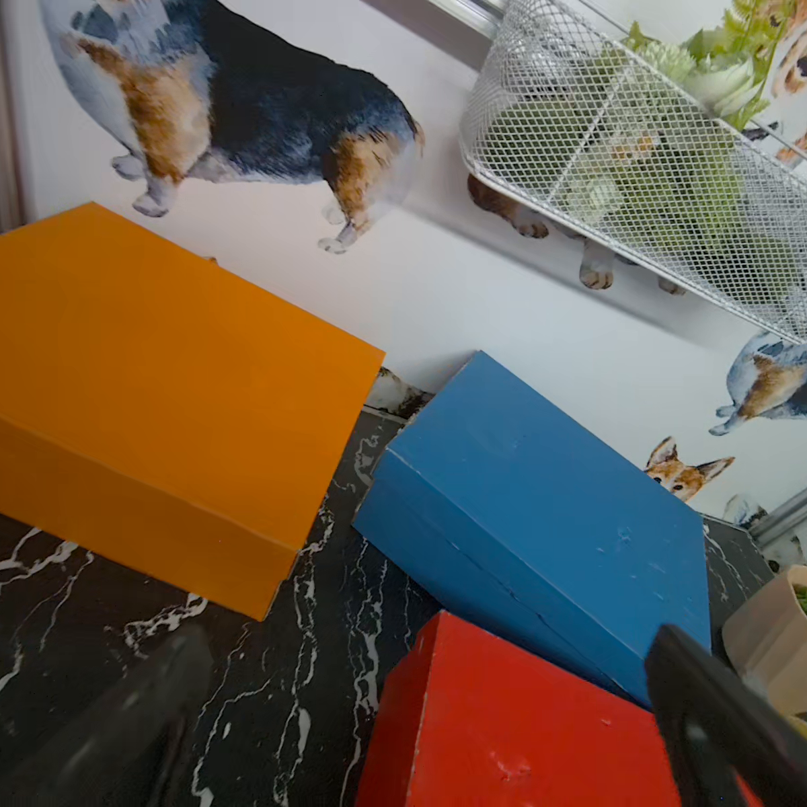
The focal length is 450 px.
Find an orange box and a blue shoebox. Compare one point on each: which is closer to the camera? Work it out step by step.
Orange box: at (66, 371), depth ≈ 32.2 cm
Blue shoebox: at (523, 522), depth ≈ 41.0 cm
Comparison: 32.2 < 41.0
Answer: orange box
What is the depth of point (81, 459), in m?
0.290
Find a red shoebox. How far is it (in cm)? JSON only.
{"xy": [492, 729], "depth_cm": 28.0}
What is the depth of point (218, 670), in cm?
34.2
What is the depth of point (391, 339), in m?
0.593
